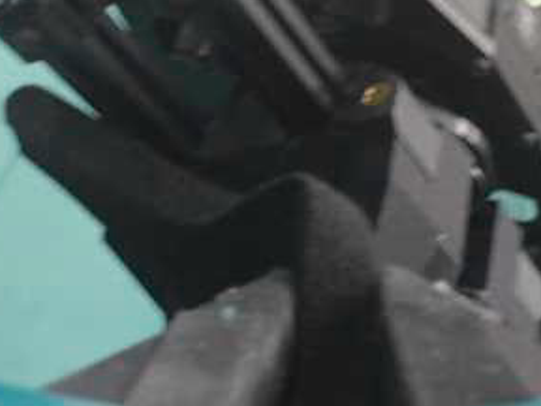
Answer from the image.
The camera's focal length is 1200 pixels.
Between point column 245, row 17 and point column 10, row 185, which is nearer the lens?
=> Point column 245, row 17.
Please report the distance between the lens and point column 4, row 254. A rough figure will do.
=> About 48cm.
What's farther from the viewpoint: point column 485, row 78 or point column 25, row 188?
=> Point column 25, row 188.
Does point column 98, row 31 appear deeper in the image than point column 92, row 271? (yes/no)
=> No.
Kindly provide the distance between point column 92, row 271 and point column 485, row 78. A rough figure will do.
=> About 30cm.
